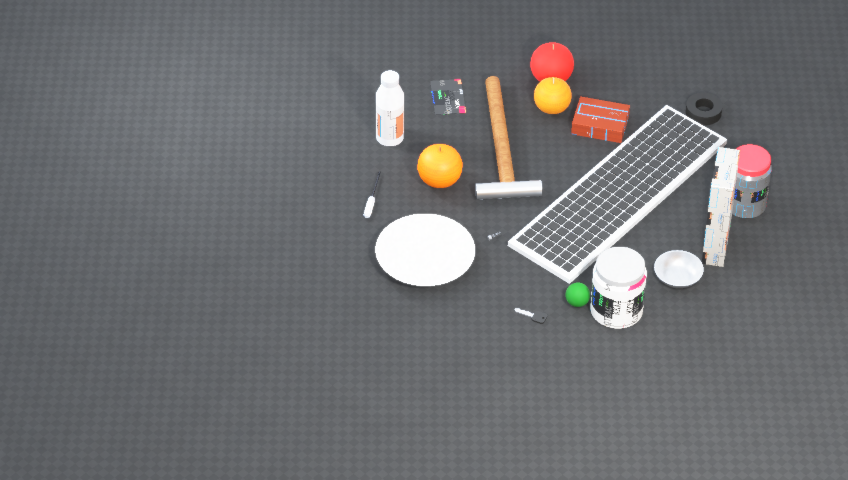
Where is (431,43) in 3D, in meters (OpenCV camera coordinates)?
(0.013, -0.349, 4.956)

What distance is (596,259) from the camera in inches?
180.81

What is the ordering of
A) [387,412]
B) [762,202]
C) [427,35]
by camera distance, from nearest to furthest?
1. [387,412]
2. [762,202]
3. [427,35]

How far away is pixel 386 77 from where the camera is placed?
4.688 metres

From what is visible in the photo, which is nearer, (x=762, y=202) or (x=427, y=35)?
(x=762, y=202)

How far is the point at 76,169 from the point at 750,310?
3.805 feet

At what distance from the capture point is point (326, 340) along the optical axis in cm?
446.6

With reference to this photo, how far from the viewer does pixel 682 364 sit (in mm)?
4439

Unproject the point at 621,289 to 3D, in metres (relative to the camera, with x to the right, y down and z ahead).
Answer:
(0.313, 0.078, 4.420)

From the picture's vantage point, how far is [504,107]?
4844 millimetres

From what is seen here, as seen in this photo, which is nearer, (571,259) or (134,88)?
(571,259)

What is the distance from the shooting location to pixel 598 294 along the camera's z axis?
4.450 metres

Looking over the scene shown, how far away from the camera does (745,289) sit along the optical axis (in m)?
4.553

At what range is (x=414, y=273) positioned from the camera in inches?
179.69

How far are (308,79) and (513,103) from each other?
0.362 metres

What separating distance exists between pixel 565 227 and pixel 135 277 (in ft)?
2.340

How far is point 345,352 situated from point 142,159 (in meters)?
0.559
